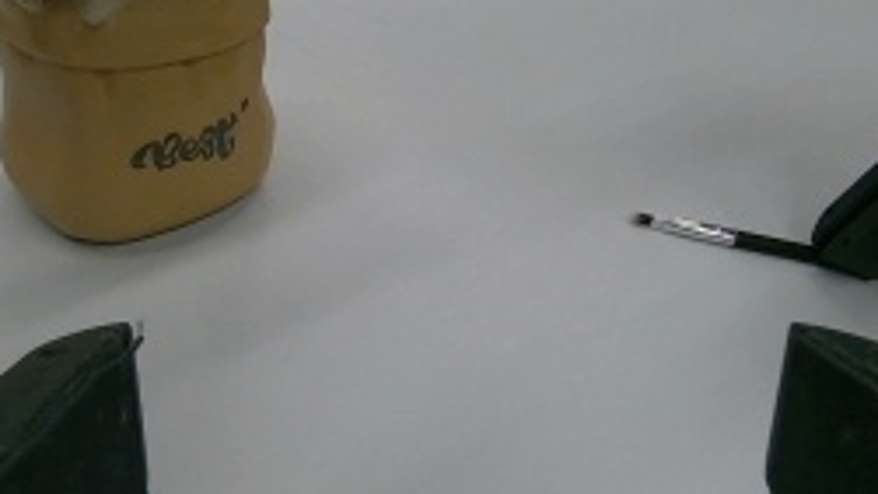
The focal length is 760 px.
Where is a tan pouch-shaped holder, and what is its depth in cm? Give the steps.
Position in the image: (138, 117)
Edge pixels: (4, 90), (261, 61)
Size in pixels = √((261 − 4)² + (90 − 61)²) = 259 px
Real size ≈ 7.2 cm
Depth = focal length × real size / size in pixels = 760 × 7.2 / 259 = 21.1 cm
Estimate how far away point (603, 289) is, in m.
0.251
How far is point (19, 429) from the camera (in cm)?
7.0
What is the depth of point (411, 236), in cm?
25.8
